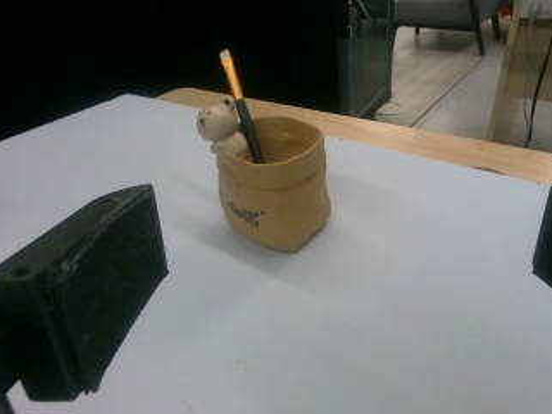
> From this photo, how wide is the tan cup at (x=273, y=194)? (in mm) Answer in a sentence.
The true width of the tan cup at (x=273, y=194) is 76 millimeters.
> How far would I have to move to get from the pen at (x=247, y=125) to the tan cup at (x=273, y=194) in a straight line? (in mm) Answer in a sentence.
Between the pen at (x=247, y=125) and the tan cup at (x=273, y=194), the distance is 53 millimeters.
